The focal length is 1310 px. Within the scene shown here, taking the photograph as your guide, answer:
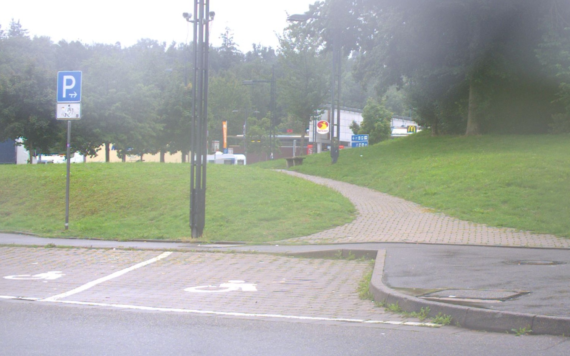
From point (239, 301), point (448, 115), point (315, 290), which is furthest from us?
point (448, 115)

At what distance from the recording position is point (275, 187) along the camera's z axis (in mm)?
27925

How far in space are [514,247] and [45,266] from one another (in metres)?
6.92

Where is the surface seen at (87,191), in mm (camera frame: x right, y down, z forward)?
(-4428, 308, 29400)

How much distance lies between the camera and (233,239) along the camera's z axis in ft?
74.8

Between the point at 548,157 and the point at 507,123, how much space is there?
17585mm

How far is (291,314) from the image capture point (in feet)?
43.3

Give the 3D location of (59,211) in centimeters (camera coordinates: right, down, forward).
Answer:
(-490, 73, 2848)

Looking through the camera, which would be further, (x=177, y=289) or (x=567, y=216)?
(x=567, y=216)

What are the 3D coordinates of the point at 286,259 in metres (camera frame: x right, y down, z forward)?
(0.02, 1.19, 19.23)

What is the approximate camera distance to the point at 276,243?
22.0 m

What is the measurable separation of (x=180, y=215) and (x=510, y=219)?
22.0 ft

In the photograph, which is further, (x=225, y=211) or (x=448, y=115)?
(x=448, y=115)

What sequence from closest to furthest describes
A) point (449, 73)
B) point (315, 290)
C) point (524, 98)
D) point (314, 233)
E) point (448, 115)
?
point (315, 290) → point (314, 233) → point (449, 73) → point (524, 98) → point (448, 115)

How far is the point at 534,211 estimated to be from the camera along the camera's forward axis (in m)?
26.1

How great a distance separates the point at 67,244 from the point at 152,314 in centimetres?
936

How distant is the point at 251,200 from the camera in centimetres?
2645

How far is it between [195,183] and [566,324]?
18.3 m

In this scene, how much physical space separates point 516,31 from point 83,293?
1350 inches

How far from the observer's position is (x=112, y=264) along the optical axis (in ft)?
62.9

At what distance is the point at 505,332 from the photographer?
11.5 meters

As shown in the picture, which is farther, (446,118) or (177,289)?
(446,118)

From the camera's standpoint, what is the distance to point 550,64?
48241mm
